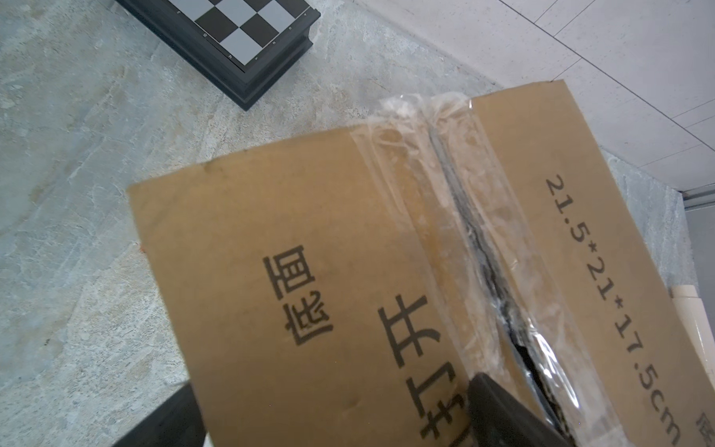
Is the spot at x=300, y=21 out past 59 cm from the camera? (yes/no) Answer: no
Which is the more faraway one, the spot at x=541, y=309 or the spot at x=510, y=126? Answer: the spot at x=510, y=126
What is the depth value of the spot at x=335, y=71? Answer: approximately 33.4 cm
